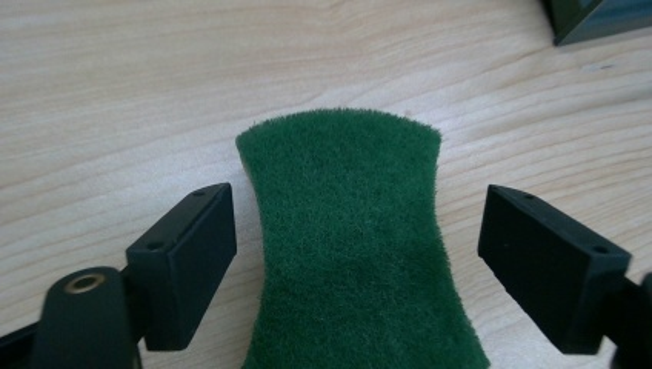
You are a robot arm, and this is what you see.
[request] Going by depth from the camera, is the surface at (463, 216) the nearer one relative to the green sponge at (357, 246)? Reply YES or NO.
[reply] NO
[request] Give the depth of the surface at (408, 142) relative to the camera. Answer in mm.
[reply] About 121 mm.
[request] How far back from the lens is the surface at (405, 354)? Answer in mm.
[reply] The camera is 91 mm from the surface at (405, 354).
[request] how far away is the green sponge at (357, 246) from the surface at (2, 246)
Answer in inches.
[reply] Roughly 5.2 in in a straight line.
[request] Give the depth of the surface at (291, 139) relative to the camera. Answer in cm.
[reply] Depth: 11.7 cm.
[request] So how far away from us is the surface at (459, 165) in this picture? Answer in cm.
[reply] It's roughly 15.2 cm from the lens.
